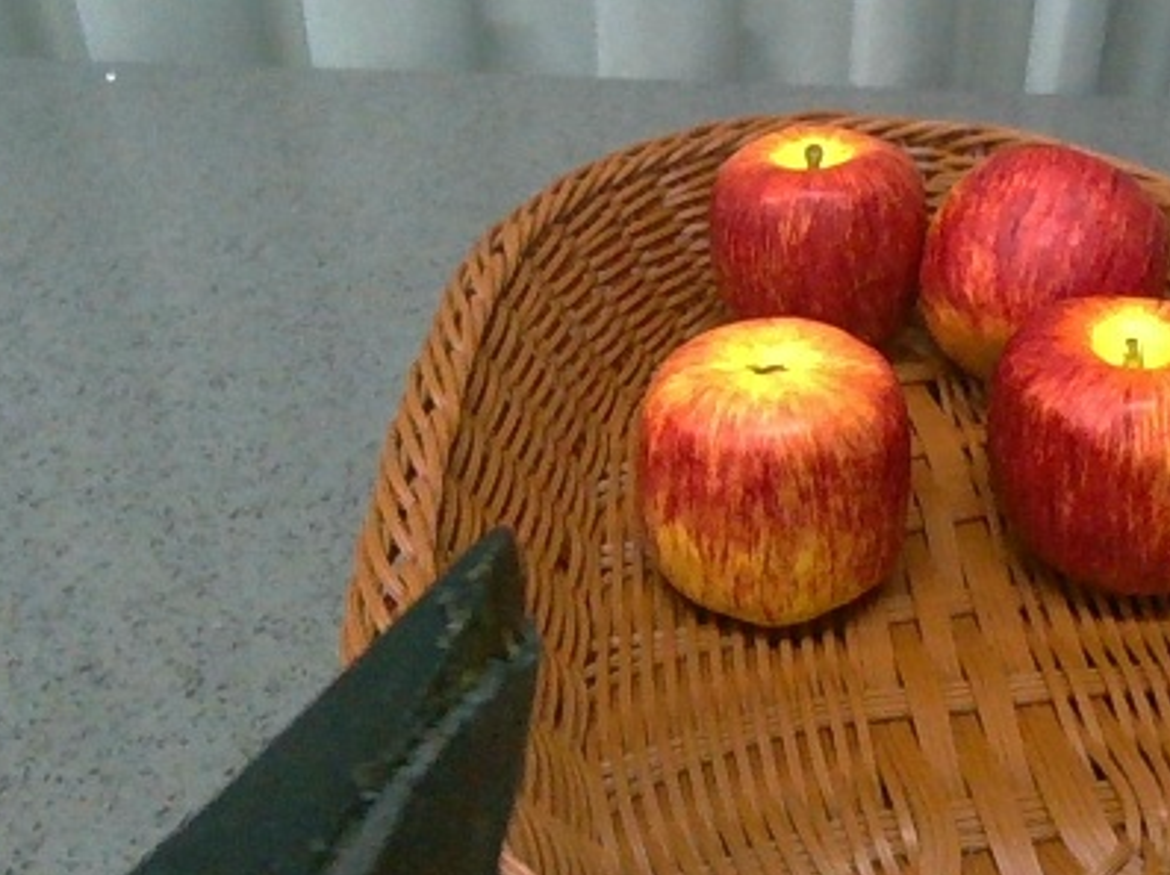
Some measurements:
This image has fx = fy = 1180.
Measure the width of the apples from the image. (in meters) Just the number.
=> 0.063
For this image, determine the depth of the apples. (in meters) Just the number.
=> 0.250
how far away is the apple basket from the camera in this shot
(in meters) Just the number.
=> 0.253
